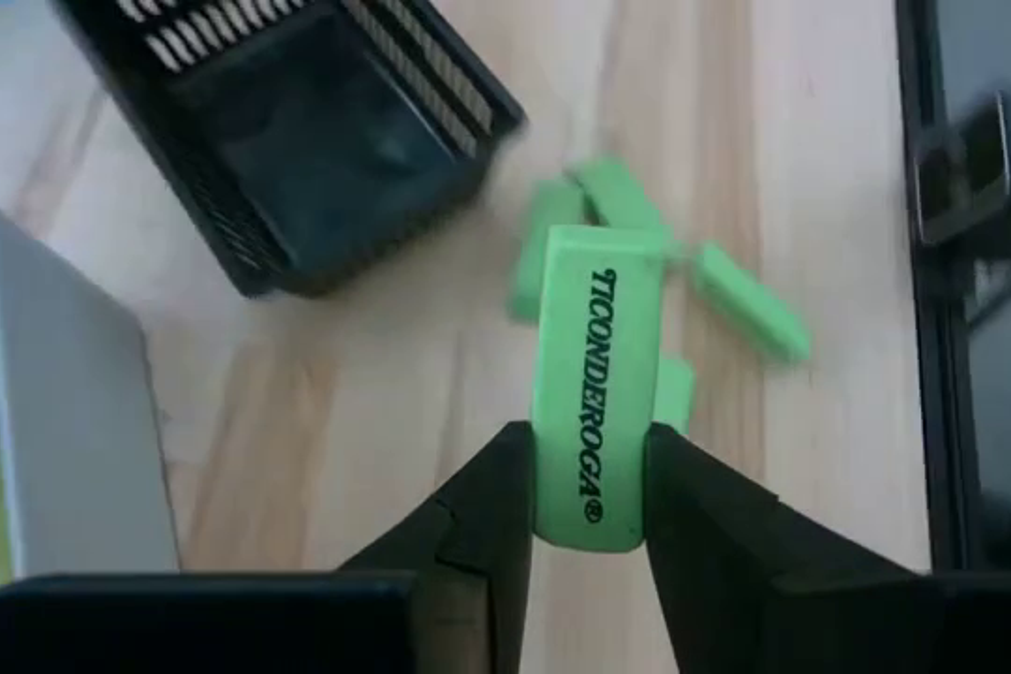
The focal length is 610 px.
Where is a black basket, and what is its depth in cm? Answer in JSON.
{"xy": [322, 115], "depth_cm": 26.8}
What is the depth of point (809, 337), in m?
0.247
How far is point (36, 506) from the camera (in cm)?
14.8
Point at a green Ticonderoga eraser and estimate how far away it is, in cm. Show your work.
Pixel: (601, 298)
Edge pixels: (581, 549), (608, 228)
Apparent size = √((608 - 581)² + (549 - 228)²) = 322 px
Actual size ≈ 5.6 cm
Depth = focal length · actual size / apparent size = 610 · 5.6 / 322 = 10.6 cm
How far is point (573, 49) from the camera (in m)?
0.283
